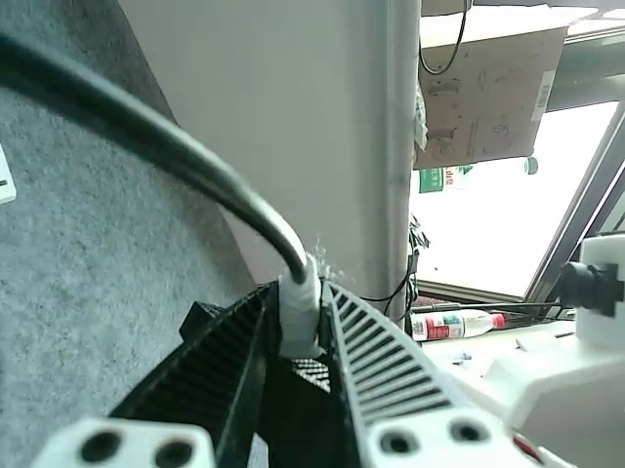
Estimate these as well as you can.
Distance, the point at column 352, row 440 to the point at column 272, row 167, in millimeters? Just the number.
521
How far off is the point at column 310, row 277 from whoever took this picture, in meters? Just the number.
0.119
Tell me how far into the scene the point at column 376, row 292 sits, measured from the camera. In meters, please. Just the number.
0.884
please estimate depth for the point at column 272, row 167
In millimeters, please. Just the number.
579
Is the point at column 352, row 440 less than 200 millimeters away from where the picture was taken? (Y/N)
Y
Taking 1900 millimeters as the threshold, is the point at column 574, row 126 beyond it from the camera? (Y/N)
N
